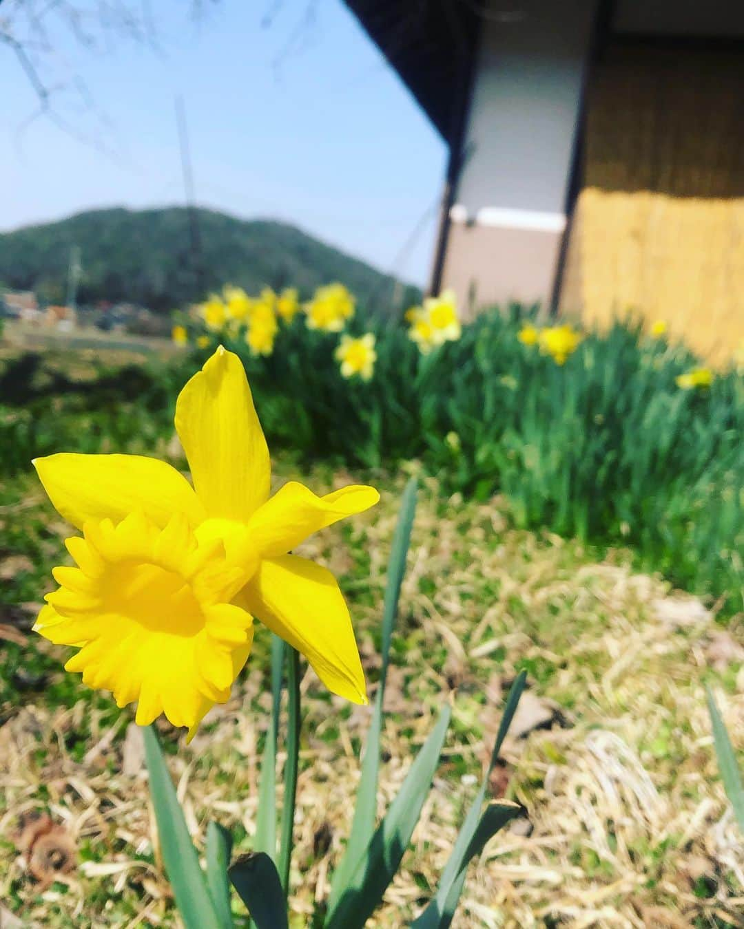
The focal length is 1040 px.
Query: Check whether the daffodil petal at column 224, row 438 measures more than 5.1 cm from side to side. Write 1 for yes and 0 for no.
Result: 0
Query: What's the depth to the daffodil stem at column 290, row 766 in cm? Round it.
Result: ~29 cm.
